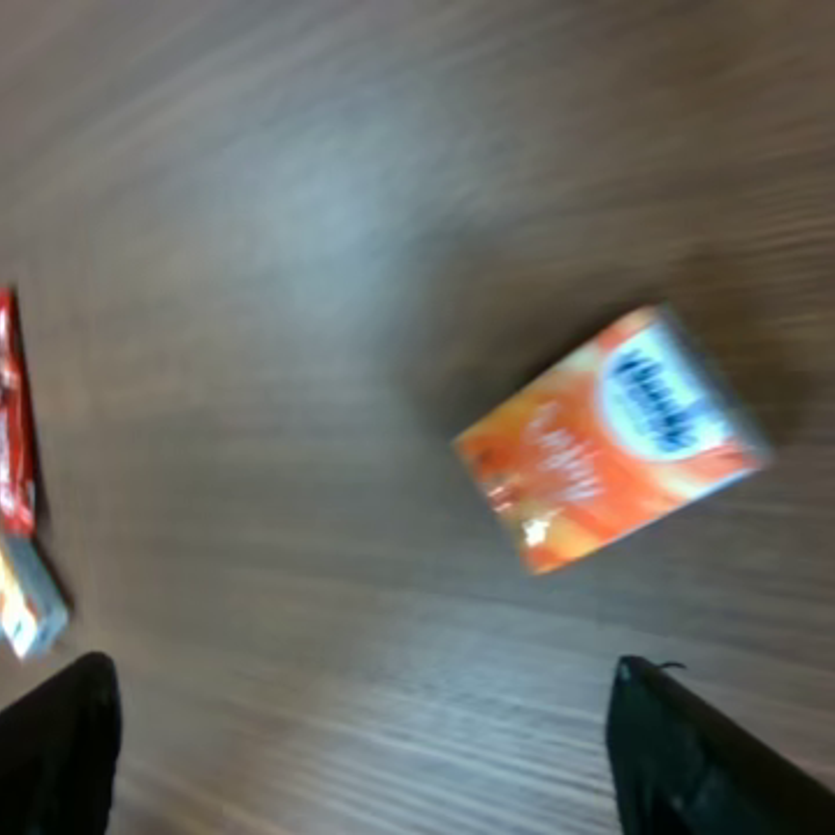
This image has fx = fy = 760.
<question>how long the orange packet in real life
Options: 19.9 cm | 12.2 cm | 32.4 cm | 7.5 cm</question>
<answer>7.5 cm</answer>
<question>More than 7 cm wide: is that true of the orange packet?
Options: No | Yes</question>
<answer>No</answer>
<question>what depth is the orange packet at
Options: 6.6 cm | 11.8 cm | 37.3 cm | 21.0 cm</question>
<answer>21.0 cm</answer>
